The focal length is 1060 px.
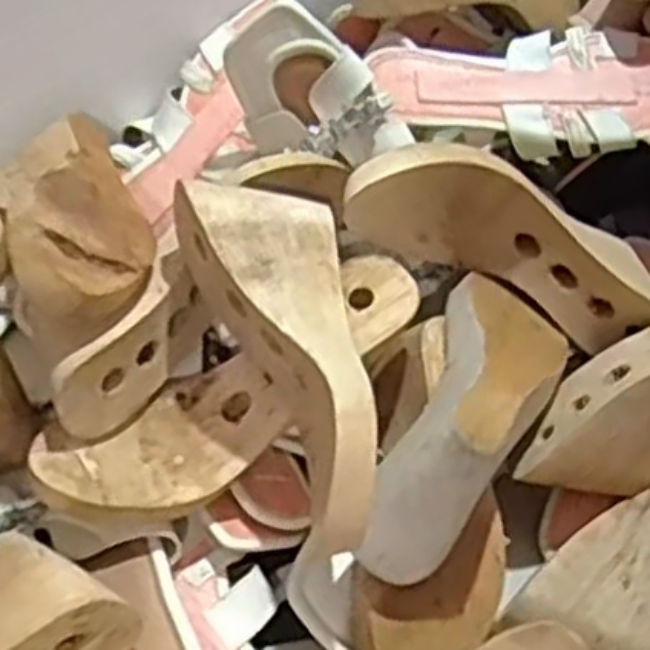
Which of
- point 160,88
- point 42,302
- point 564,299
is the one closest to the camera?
point 42,302

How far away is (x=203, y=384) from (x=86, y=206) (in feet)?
0.397

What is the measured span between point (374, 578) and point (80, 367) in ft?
0.640

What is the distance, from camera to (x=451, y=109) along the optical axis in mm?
711

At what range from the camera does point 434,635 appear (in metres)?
0.588

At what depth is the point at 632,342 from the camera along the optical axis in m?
0.638

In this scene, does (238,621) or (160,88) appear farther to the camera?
(160,88)

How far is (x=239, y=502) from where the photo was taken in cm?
63.8

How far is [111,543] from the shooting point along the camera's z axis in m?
0.614

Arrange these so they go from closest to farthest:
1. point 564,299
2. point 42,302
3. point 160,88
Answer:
1. point 42,302
2. point 564,299
3. point 160,88

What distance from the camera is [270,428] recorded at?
0.635m

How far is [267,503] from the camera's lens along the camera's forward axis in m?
0.655

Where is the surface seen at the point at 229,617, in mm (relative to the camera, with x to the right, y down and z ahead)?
(-52, 165, 620)

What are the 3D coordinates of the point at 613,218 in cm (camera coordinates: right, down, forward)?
(22.5, -8.3, 80.9)

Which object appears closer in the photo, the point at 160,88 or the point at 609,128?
the point at 609,128

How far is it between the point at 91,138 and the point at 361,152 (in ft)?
0.558

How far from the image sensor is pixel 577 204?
0.823m

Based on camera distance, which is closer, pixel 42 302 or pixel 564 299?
pixel 42 302

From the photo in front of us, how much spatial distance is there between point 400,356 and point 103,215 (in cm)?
19.5

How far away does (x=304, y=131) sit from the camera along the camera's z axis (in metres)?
0.685

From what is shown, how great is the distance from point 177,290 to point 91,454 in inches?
4.07

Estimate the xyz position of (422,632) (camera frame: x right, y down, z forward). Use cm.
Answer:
(5.4, 16.8, 58.5)

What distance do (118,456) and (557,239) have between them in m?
0.288
